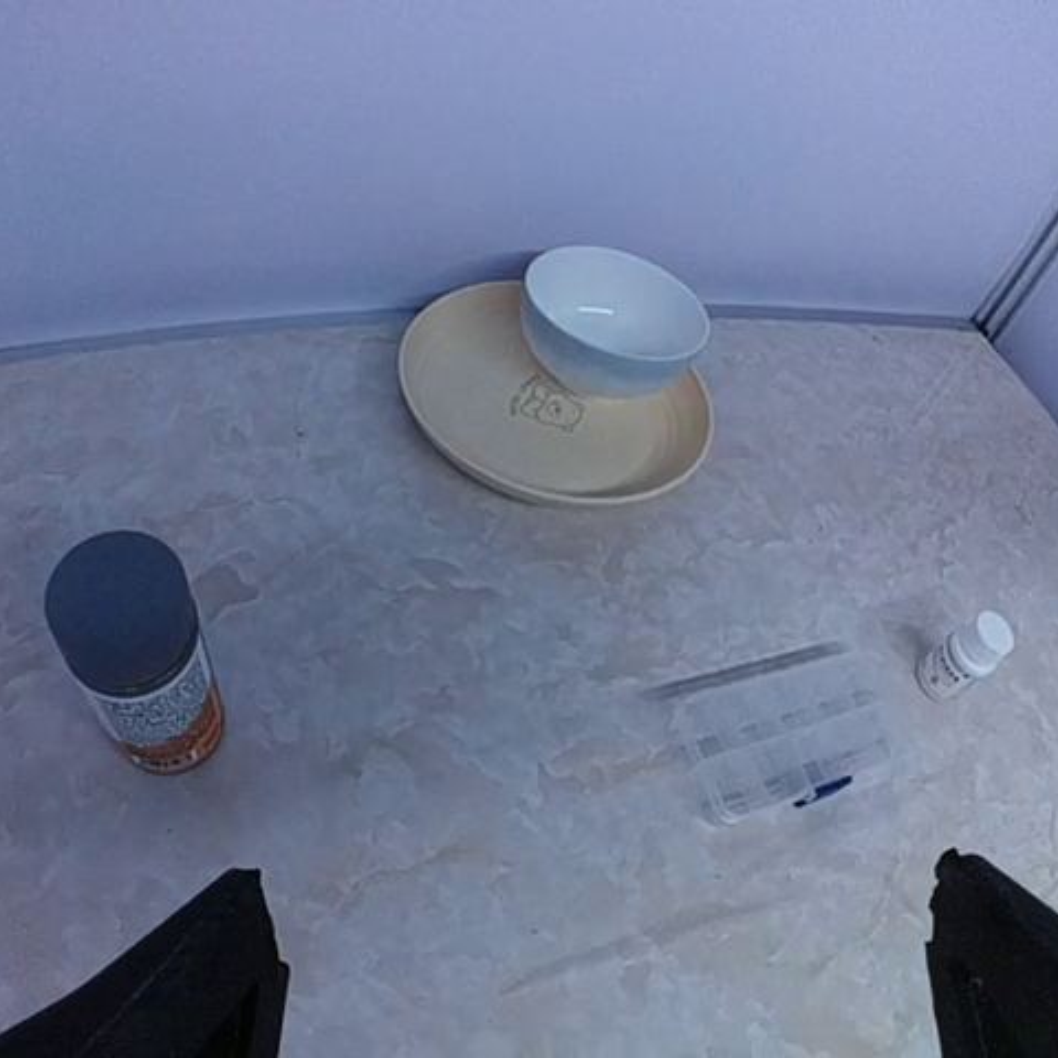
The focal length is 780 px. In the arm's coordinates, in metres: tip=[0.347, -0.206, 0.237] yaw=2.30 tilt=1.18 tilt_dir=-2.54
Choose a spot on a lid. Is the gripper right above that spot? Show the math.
Lid: at (122, 618)
Going straight down, the gripper lands at: (432, 1023)
Error right in the image ≈ -0.122 m
Error up in the image ≈ 0.099 m
Image right, in the arm's axes = (cos(yaw), sin(yaw)) = (cos(2.30), sin(2.30)) = (-0.666, 0.746)
Image up, in the arm's axes = (-sin(yaw), cos(yaw)) = (-0.746, -0.666)
Move = error right × image right + error up × image up = -0.122 × (-0.666, 0.746) + 0.099 × (-0.746, -0.666) = (0.007, -0.157) m
Target = tip + move = (0.347, -0.206) + (0.007, -0.157) = (0.354, -0.363) m
Distance to move = √(0.007² + (-0.157)²) = 0.157 m
Lined up (within 0.02 m)? 0.157 ≥ 0.02, so no
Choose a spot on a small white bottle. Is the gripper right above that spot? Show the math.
Small white bottle: at (979, 644)
Going straight down, the gripper lands at: (432, 1023)
Error right in the image ≈ 0.278 m
Error up in the image ≈ 0.183 m
Image right, in the arm's axes = (cos(yaw), sin(yaw)) = (cos(2.30), sin(2.30)) = (-0.666, 0.746)
Image up, in the arm's axes = (-sin(yaw), cos(yaw)) = (-0.746, -0.666)
Move = error right × image right + error up × image up = 0.278 × (-0.666, 0.746) + 0.183 × (-0.746, -0.666) = (-0.322, 0.086) m
Target = tip + move = (0.347, -0.206) + (-0.322, 0.086) = (0.025, -0.120) m
Distance to move = √((-0.322)² + 0.086²) = 0.333 m
Lined up (within 0.02 m)? 0.333 ≥ 0.02, so no
